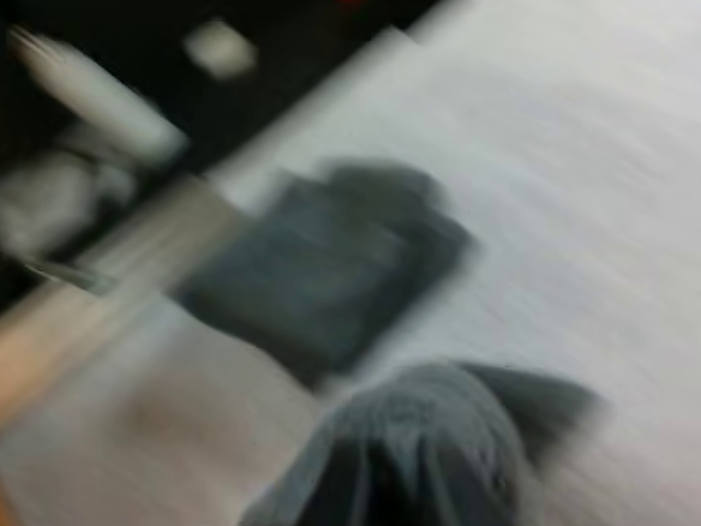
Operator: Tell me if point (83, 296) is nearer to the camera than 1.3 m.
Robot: Yes
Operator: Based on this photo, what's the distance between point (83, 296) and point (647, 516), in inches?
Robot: About 17.2 in
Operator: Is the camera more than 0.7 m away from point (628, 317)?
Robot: No
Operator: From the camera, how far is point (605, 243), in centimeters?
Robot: About 46.1 cm
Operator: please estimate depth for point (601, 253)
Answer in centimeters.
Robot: About 45.8 cm
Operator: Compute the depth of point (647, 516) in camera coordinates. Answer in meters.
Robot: About 0.375 m
